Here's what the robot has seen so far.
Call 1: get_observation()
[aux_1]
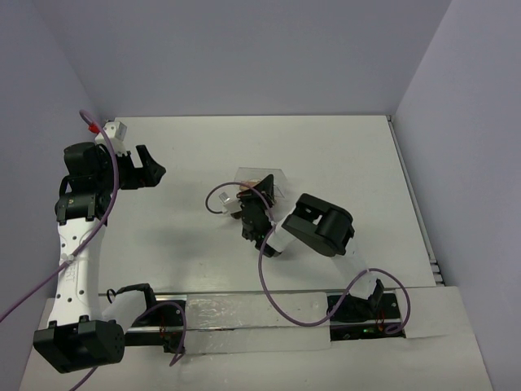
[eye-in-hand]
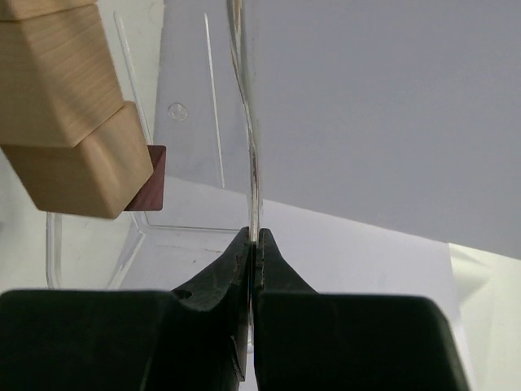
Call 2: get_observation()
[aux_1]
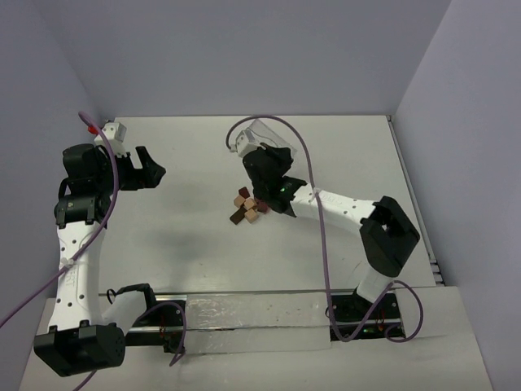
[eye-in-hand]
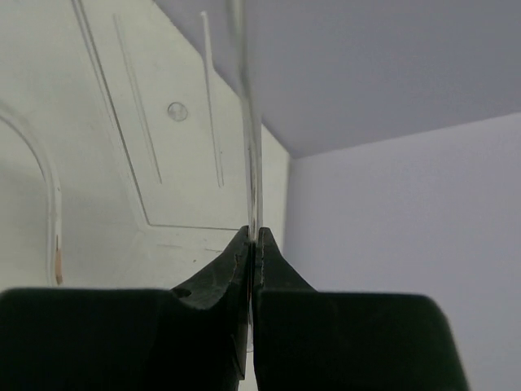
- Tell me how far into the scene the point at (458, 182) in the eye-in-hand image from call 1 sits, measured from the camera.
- ~0.68 m
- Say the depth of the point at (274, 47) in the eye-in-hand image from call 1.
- ~0.47 m
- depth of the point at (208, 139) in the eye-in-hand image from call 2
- ~0.47 m
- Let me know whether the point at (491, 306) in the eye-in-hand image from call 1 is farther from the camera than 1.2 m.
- no
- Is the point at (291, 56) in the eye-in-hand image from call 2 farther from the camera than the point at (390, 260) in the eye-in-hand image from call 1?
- no
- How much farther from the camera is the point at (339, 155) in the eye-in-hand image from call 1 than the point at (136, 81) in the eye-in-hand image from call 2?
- 0.27 m
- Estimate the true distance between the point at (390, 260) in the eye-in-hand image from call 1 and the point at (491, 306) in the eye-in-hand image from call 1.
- ~0.37 m
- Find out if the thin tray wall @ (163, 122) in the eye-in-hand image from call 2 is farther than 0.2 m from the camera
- yes
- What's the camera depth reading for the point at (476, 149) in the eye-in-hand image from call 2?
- ~0.56 m
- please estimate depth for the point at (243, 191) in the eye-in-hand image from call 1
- ~0.78 m
